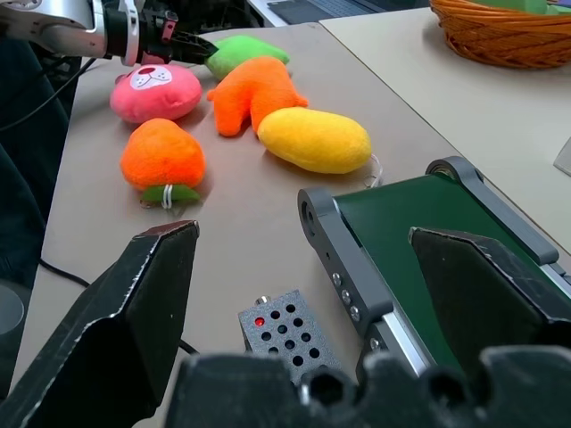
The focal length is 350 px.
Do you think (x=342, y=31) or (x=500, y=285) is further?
(x=342, y=31)

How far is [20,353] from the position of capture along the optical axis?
0.687 feet

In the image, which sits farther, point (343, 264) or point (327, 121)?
point (327, 121)

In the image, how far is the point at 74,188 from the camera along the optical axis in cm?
31.7

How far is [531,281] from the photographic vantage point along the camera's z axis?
0.064 m

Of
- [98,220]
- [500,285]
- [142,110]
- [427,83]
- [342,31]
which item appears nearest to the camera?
[500,285]

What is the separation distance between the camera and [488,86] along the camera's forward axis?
1.537 feet

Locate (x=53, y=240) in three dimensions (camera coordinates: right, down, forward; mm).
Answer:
(-179, 22, 276)

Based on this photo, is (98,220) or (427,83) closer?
(98,220)

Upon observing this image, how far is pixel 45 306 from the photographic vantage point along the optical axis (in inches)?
9.22

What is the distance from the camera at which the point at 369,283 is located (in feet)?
0.576

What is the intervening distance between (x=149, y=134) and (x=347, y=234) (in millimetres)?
196

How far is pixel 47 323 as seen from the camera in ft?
0.739

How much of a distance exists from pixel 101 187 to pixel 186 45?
0.209 metres

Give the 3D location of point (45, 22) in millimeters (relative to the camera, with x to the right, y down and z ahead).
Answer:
(-227, -184, 337)

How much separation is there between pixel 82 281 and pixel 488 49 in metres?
0.547

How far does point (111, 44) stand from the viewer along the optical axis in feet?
1.245

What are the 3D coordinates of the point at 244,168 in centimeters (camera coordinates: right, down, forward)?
(-3.4, -4.2, 34.0)

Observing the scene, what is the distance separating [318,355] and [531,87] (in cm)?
48.7

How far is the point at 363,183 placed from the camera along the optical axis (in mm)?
325

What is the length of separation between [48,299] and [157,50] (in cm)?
29.4

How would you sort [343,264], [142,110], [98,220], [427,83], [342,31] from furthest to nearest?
[342,31], [427,83], [142,110], [98,220], [343,264]

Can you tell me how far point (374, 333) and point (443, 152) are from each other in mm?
259
